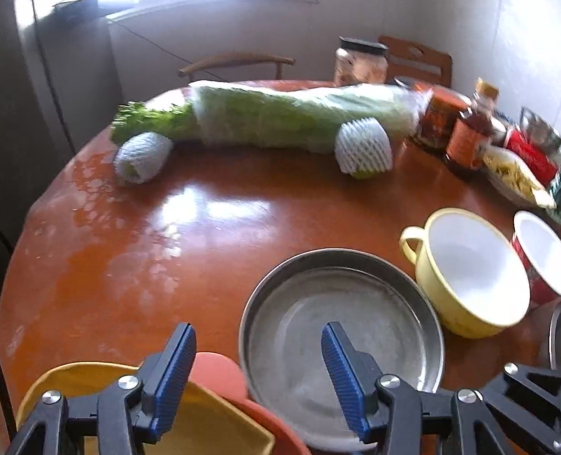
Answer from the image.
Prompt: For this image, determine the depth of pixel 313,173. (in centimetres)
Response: 31.5

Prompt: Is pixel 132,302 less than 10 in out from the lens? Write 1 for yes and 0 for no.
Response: 1

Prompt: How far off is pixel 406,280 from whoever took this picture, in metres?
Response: 0.182

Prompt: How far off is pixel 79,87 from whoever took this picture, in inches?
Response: 25.2

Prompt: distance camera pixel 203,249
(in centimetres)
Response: 22.8

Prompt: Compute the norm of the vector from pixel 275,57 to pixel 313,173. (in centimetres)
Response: 103.0

